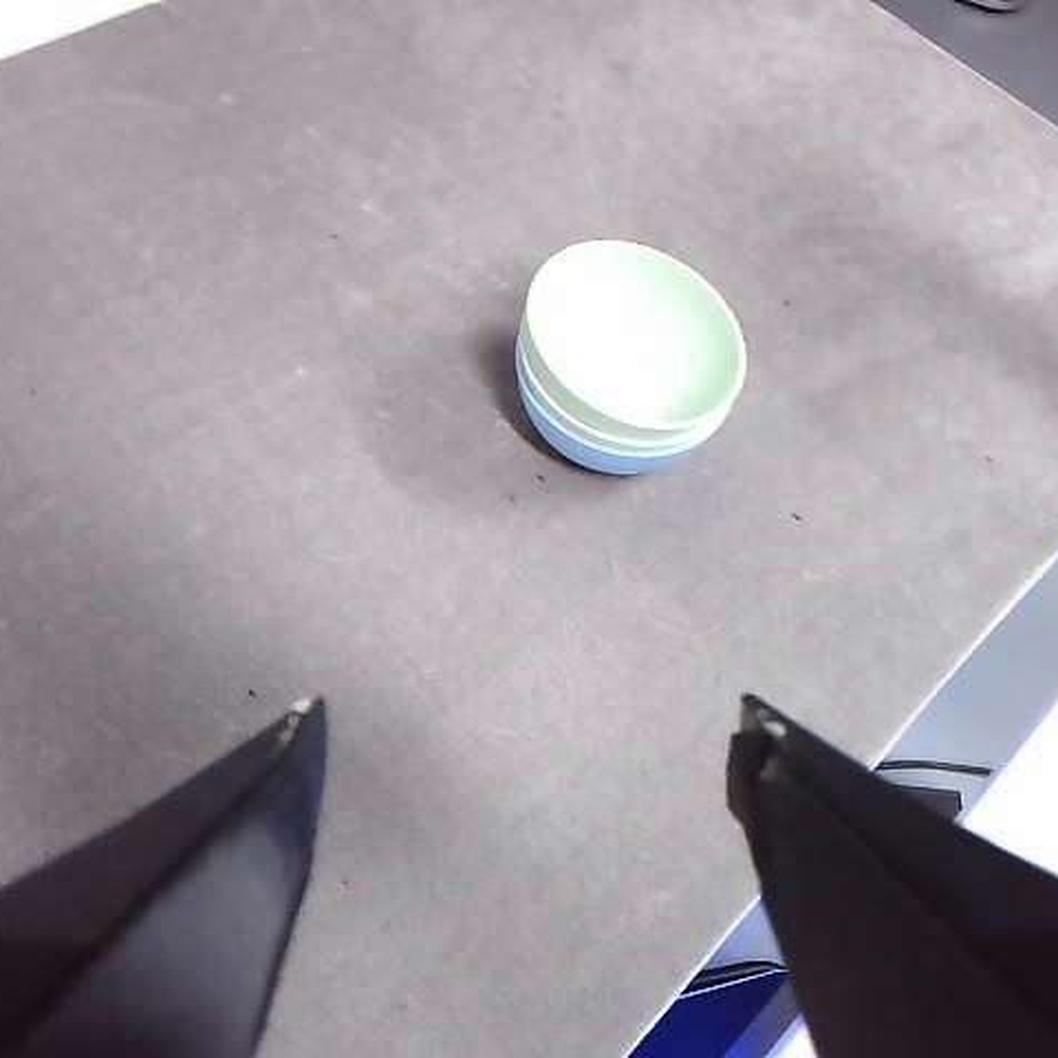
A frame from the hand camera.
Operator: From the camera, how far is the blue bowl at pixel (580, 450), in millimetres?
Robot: 611 mm
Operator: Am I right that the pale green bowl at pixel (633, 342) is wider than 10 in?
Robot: No
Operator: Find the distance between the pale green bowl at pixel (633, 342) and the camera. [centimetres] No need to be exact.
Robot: 67 cm
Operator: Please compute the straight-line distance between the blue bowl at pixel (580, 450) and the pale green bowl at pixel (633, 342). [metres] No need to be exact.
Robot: 0.10 m
